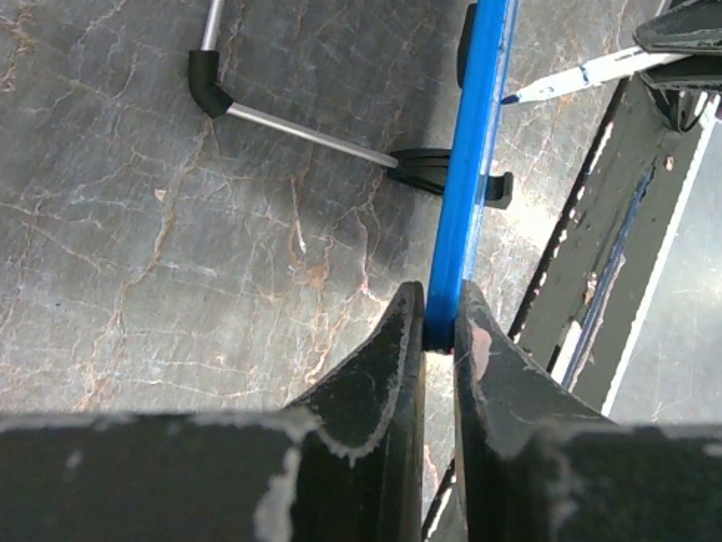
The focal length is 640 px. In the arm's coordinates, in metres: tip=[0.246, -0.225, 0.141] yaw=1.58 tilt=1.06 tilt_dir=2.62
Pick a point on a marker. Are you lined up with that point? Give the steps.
Marker: pixel (631, 59)
Where the gripper would land if lowered straight down: (209, 257)
Error right in the picture ~ 0.110 m
Error up in the picture ~ 0.073 m
Picture right, in the arm's axes = (cos(yaw), sin(yaw)) = (cos(1.58), sin(1.58)) = (-0.009, 1.000)
Picture up, in the arm's axes = (-sin(yaw), cos(yaw)) = (-1.000, -0.009)
Move = error right * picture right + error up * picture up = 0.110 * (-0.009, 1.000) + 0.073 * (-1.000, -0.009) = (-0.074, 0.109) m
New position = tip + move = (0.246, -0.225) + (-0.074, 0.109) = (0.172, -0.116) m
Distance to move = sqrt((-0.074)**2 + 0.109**2) = 0.132 m
Lined up (within 0.02 m)? 0.132 >= 0.02, so no
